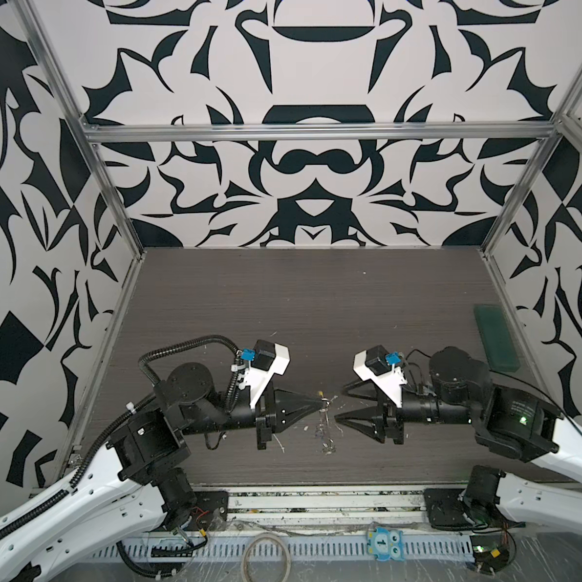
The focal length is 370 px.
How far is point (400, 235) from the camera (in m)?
1.243
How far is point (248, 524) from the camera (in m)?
0.741
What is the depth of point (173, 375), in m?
0.473
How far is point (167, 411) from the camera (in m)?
0.449
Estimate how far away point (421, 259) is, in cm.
125.4
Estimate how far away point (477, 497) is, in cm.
65.6
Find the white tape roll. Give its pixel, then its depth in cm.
(265, 534), 72.4 cm
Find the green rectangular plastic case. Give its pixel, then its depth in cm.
(501, 350), 97.6 cm
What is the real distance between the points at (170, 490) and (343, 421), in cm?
34.0
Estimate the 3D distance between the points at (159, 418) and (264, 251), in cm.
81.5
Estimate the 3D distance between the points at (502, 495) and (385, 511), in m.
0.240
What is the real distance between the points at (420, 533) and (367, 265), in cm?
77.0
